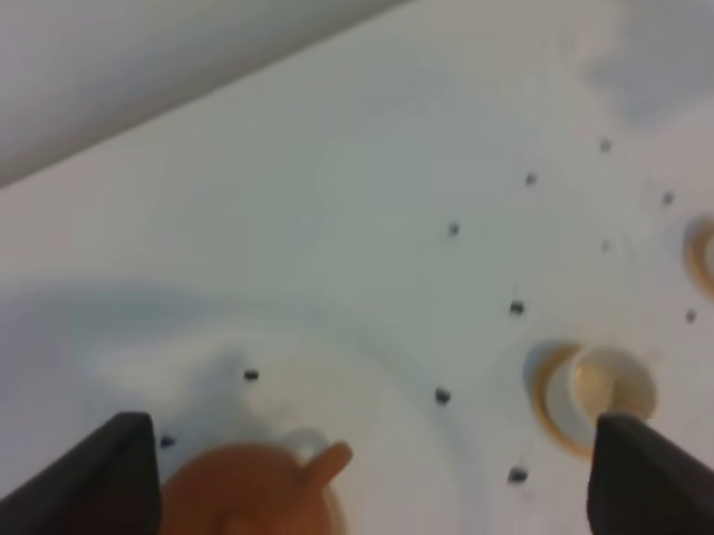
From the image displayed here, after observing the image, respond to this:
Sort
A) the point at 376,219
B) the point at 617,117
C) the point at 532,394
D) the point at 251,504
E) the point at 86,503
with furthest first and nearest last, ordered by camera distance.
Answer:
the point at 617,117
the point at 376,219
the point at 532,394
the point at 251,504
the point at 86,503

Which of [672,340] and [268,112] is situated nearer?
[672,340]

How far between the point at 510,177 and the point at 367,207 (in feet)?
0.36

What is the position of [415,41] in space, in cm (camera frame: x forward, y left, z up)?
(54.3, -4.7, 17.8)

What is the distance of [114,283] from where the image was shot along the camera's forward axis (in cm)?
41.8

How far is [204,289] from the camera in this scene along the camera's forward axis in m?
0.42

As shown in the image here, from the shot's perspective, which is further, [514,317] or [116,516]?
[514,317]

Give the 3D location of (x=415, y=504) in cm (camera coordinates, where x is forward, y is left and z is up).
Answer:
(37.7, -3.2, -13.2)

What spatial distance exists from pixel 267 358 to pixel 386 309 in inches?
3.20

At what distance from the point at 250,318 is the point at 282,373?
1.61 inches

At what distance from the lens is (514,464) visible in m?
0.39

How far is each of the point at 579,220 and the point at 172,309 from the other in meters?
0.28

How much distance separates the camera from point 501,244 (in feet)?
1.52

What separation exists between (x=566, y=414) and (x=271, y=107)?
0.29m

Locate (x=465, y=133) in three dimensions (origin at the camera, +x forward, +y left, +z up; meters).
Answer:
(0.506, -0.081, 0.098)

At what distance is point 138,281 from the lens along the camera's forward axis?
420 mm

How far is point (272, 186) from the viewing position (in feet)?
1.52

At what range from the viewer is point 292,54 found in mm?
526

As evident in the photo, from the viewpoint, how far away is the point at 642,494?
102mm

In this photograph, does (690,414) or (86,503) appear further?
(690,414)

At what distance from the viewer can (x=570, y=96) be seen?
1.750ft

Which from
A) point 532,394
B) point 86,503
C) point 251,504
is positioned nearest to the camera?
point 86,503

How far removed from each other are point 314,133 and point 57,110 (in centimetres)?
17.9
